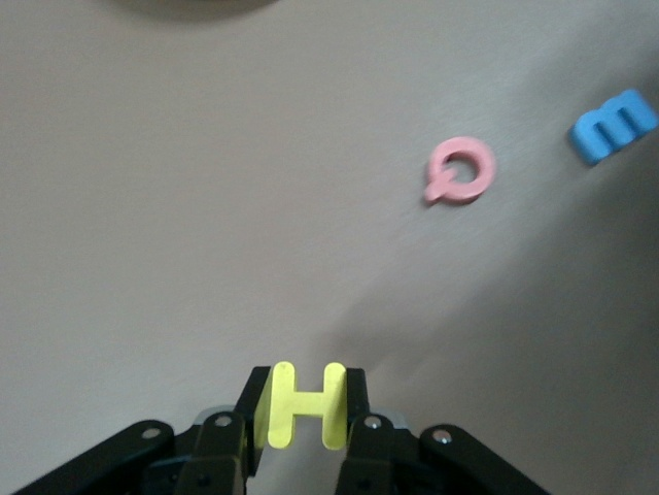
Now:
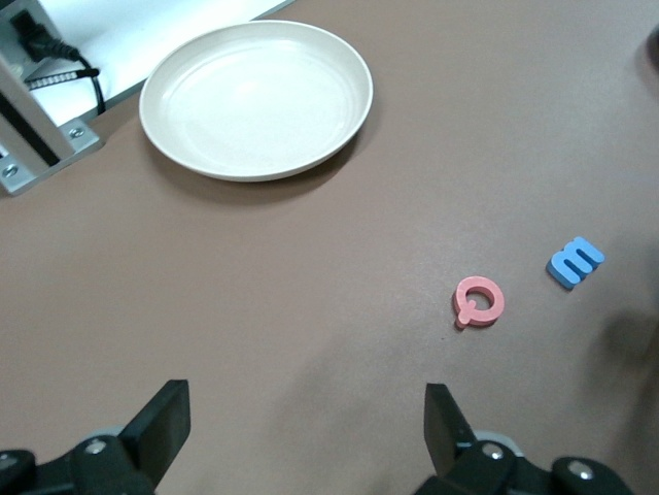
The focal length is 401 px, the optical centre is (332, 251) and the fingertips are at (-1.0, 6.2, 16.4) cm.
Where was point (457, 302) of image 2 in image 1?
[430, 171]
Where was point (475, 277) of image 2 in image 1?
[463, 139]
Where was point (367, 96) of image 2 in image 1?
out of view
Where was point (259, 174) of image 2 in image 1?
out of view
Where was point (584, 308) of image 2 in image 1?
[602, 193]
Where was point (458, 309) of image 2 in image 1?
[430, 179]
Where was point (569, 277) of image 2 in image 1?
[596, 148]
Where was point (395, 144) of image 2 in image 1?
out of view
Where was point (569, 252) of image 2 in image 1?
[608, 111]
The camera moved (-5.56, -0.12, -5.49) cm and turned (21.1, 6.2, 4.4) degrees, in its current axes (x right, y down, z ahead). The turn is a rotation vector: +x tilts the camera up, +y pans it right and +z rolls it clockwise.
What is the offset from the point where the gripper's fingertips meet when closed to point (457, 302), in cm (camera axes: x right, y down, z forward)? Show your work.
Same point in image 1: (430, 171)
Lens distortion: small
With the camera's turn undone = (430, 171) rotated by (-21.1, -6.2, -4.4) degrees = (383, 315)
Disparity in x = 383 - 457 = -74 px
Pixels from centre = 383 - 332 = 51 px
Depth = (focal length * move right - pixels from centre * move ahead) / disparity = (401 * (-5.56) - 51 * (-5.49)) / (-74) = (-2229.56 - (-279.99)) / (-74) = -1949.57 / (-74) = 26.3 cm
Right of the camera = (x - centre x) * depth / focal length = (457 - 332) * 26.3 / 401 = 8.2 cm
Down from the camera = (y - centre y) * depth / focal length = (302 - 251) * 26.3 / 401 = 3.3 cm
From the fingertips = (right, down, depth) - fingertips = (8.2, 3.3, 26.3) - (-1.0, 6.2, 16.4) = (9.2, -2.9, 9.9) cm
If I closed now, would that point be between the fingertips? no
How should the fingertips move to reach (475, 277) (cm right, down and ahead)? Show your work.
Same point in image 1: (463, 139)
Lens distortion: small
With the camera's turn undone = (463, 139) rotated by (-21.1, -6.2, -4.4) degrees = (410, 283)
Disparity in x = 410 - 475 = -65 px
Pixels from centre = 410 - 332 = 78 px
Depth = (focal length * move right - pixels from centre * move ahead) / disparity = (401 * (-5.56) - 78 * (-5.49)) / (-65) = (-2229.56 - (-428.22)) / (-65) = -1801.34 / (-65) = 27.7 cm
Right of the camera = (x - centre x) * depth / focal length = (475 - 332) * 27.7 / 401 = 9.9 cm
Down from the camera = (y - centre y) * depth / focal length = (277 - 251) * 27.7 / 401 = 1.8 cm
From the fingertips = (right, down, depth) - fingertips = (9.9, 1.8, 27.7) - (-1.0, 6.2, 16.4) = (10.9, -4.4, 11.3) cm
If I closed now, would that point be between the fingertips? no
